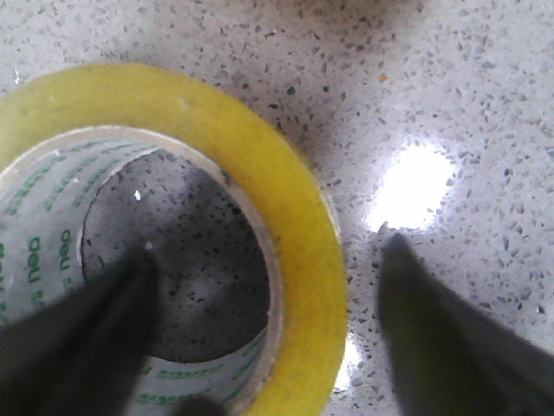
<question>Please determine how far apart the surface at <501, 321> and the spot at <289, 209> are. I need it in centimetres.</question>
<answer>Around 8.9 centimeters</answer>
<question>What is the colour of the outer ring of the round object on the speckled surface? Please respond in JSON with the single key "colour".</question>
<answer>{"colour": "yellow"}</answer>
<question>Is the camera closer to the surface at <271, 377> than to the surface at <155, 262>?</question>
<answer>Yep</answer>
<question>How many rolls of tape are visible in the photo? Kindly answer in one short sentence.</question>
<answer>There is one roll of tape visible.</answer>
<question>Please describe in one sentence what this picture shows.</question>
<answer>The picture shows a roll of yellowish adhesive tape with green lettering inside its core, lying on a grey speckled surface, with blurred dark gripper parts in the foreground.</answer>
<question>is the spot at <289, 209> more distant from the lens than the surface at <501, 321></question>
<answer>Nope</answer>
